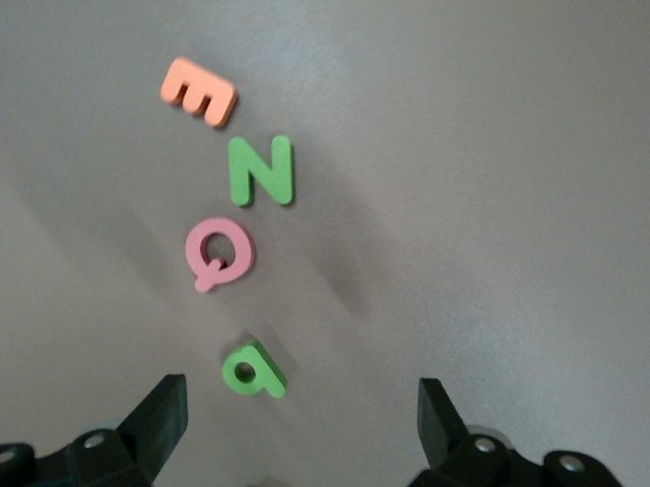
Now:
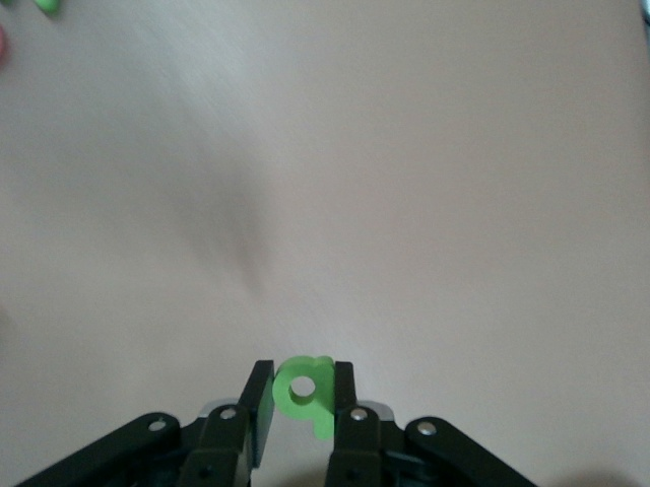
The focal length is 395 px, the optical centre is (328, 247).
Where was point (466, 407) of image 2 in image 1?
out of view
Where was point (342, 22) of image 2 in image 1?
[595, 98]
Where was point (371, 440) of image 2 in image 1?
on the gripper
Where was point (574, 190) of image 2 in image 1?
out of view
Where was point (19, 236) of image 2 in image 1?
[284, 415]
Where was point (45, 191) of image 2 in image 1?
[298, 369]
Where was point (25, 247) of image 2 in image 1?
[291, 423]
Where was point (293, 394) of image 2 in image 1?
moved
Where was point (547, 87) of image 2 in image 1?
out of view
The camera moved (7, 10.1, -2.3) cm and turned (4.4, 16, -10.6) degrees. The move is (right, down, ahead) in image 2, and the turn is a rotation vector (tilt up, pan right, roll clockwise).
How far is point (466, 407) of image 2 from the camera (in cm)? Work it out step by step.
Same point in image 1: out of view, so can't triangulate
Depth ≈ 28.7 cm
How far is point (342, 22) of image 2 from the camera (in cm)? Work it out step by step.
Same point in image 1: (595, 98)
Lens distortion: small
Without the rotation = (595, 98) rotated by (-4.4, -16, 10.6) degrees = (470, 183)
Shift in y = 183 - 22 = 161 px
Pixels from centre = 183 - 247 = -64 px
Depth = (focal length × move down - pixels from centre × move ahead) / shift = (395 × 10.1 - (-64) × (-2.3)) / 161 = (3989.5 - 147.2) / 161 = 3842.3 / 161 = 23.9 cm
